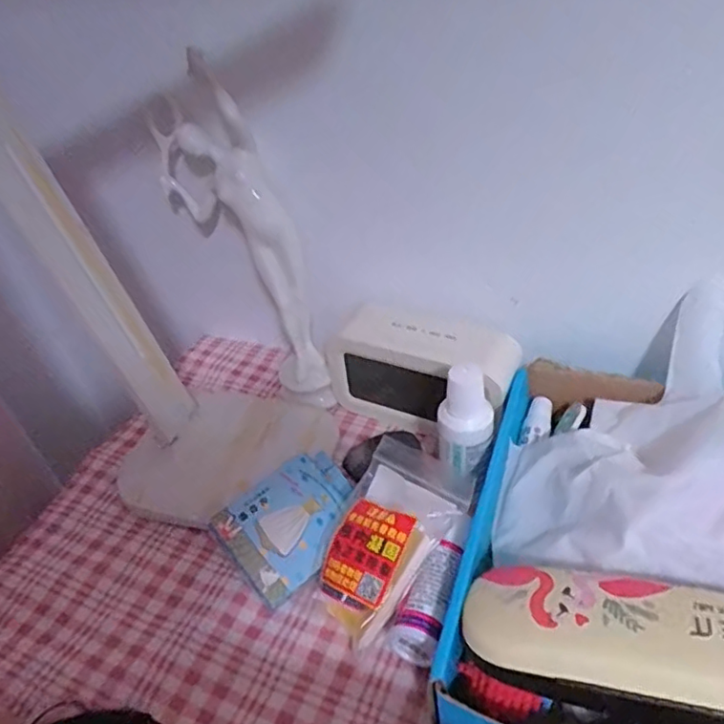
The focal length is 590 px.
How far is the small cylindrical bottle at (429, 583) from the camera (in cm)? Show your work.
Edges: (461, 516), (415, 666)
True size ≈ 8.1 cm
Size in the image = √((461 - 415)² + (666 - 516)²) = 157 px
Distance from the camera = focal length × true size / size in the image = 590 × 8.1 / 157 = 30.4 cm
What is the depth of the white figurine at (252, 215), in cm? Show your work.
Edges: (188, 67), (332, 390)
True size ≈ 25.5 cm
Size in the image = √((332 - 188)² + (390 - 67)²) = 354 px
Distance from the camera = focal length × true size / size in the image = 590 × 25.5 / 354 = 42.5 cm
